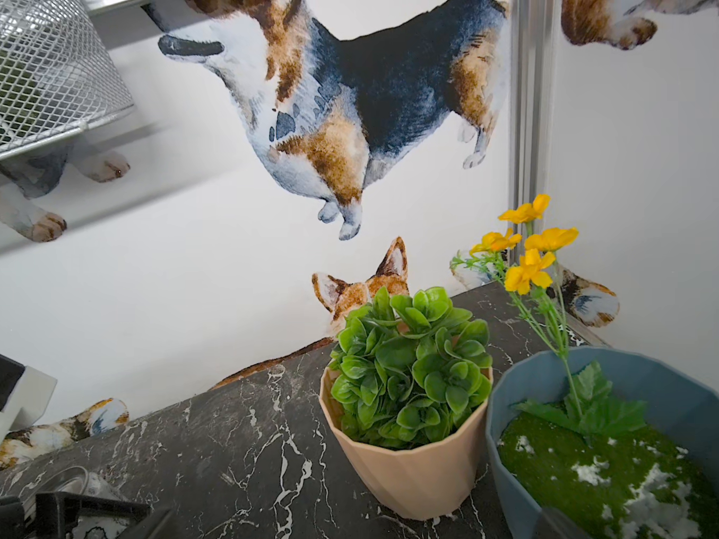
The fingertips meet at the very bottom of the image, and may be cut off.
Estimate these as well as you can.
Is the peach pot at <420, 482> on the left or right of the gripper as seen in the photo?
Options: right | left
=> right
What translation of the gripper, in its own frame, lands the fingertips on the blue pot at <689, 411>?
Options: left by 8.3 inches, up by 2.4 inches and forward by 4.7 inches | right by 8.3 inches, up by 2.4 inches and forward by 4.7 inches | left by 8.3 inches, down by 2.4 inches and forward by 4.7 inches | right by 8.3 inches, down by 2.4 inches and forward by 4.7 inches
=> right by 8.3 inches, down by 2.4 inches and forward by 4.7 inches
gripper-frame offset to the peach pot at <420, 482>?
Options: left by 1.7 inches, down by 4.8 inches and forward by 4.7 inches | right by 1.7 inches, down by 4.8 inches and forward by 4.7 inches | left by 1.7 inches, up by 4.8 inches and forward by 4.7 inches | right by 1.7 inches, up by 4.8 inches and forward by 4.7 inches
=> right by 1.7 inches, down by 4.8 inches and forward by 4.7 inches
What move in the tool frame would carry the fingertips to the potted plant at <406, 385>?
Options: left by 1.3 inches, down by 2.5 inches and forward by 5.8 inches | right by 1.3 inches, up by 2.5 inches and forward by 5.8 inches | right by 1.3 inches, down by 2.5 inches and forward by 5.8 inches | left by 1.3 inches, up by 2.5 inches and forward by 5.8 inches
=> right by 1.3 inches, down by 2.5 inches and forward by 5.8 inches
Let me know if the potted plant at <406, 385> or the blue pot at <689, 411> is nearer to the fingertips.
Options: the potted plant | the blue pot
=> the potted plant
